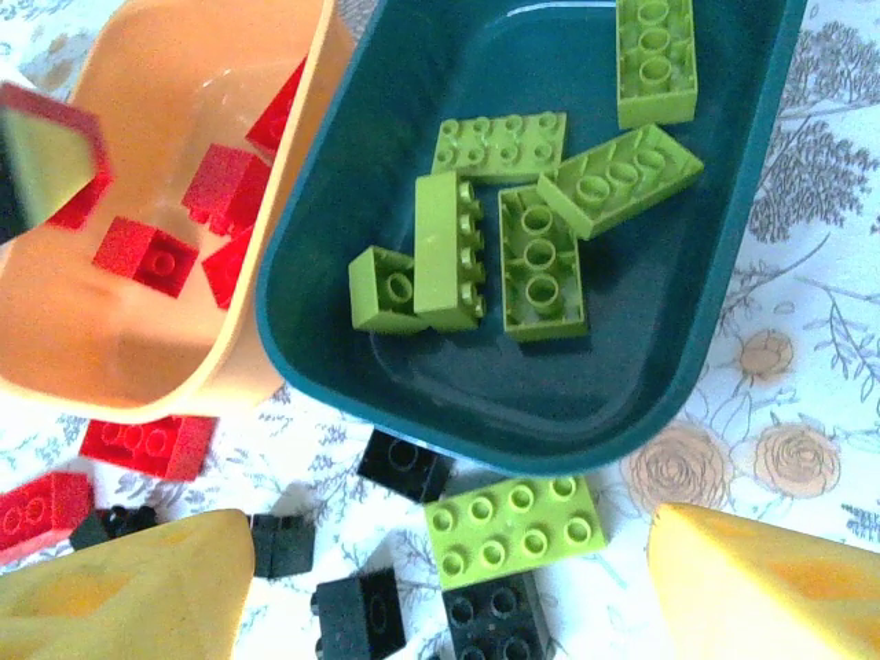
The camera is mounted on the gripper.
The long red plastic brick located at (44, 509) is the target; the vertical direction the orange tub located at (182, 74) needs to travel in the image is down.
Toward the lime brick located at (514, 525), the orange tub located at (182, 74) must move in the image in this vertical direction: down.
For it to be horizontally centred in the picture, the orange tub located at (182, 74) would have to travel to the right.
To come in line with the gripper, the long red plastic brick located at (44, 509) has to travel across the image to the right.
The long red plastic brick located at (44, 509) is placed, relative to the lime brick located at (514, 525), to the left in this shot.
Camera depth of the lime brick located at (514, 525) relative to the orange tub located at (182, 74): closer.
